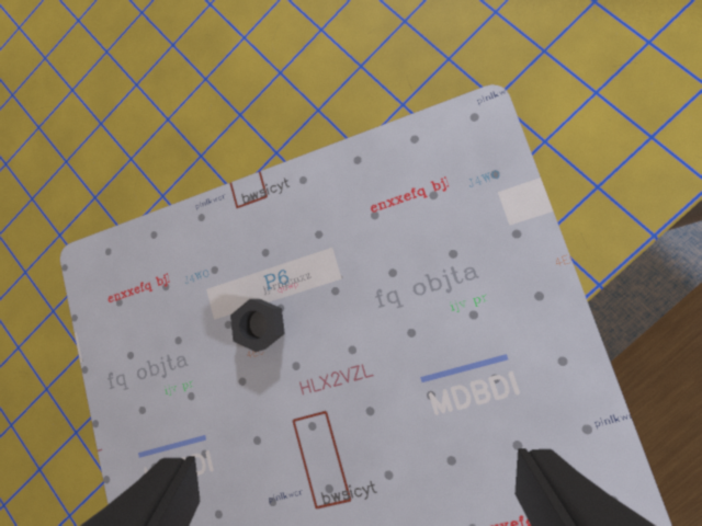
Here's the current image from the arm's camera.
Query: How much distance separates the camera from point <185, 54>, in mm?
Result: The camera is 406 mm from point <185, 54>.
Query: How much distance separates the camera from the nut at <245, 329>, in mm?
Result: The camera is 357 mm from the nut at <245, 329>.
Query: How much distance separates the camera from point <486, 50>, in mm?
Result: The camera is 348 mm from point <486, 50>.
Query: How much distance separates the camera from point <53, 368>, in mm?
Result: The camera is 406 mm from point <53, 368>.
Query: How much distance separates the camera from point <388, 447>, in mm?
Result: The camera is 336 mm from point <388, 447>.
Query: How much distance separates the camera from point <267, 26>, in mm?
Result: The camera is 391 mm from point <267, 26>.
